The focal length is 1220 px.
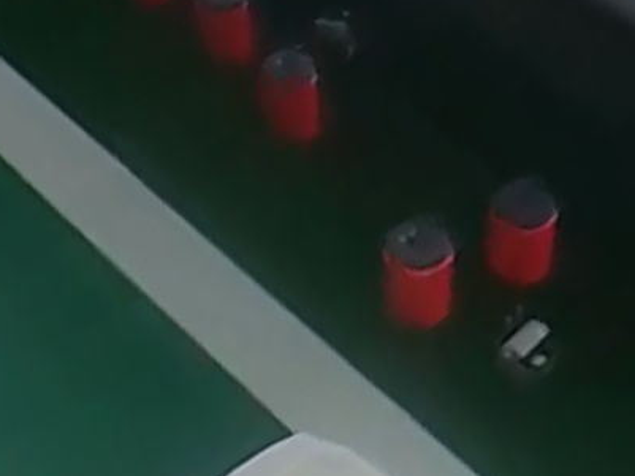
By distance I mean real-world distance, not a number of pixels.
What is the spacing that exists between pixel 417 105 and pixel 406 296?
205mm

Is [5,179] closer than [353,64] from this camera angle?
Yes

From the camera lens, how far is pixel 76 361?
0.635 m

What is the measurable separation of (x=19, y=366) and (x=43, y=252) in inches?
2.39

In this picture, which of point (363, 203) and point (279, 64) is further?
point (363, 203)

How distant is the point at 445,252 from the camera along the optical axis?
0.543 metres

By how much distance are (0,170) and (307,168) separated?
171 millimetres

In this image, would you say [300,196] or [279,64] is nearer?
[279,64]

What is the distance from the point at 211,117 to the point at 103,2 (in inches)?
4.29

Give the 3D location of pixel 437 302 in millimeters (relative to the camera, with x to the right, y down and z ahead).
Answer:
(54, 29, 544)

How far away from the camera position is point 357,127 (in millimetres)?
704

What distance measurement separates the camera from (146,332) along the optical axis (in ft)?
2.101

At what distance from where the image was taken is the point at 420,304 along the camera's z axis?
0.541 metres

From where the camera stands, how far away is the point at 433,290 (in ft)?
1.769

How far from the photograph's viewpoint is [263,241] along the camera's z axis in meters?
0.723

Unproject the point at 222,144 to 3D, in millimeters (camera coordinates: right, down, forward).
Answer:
(-56, -55, 731)

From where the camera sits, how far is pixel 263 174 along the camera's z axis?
712mm

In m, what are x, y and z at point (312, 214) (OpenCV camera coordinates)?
(-0.003, -0.014, 0.720)

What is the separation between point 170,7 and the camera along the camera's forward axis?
0.747 metres

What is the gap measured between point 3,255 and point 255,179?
16.1 cm

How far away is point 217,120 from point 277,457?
30.5 cm
